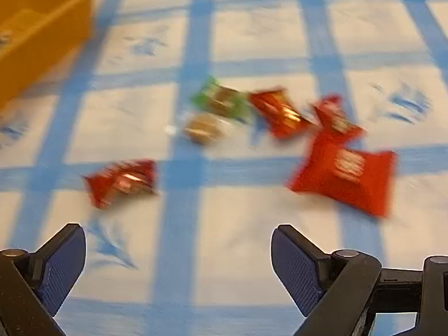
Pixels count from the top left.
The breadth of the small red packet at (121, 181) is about 26 millimeters.
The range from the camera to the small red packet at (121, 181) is 305 millimeters.
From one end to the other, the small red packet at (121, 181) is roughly 52 millimeters.
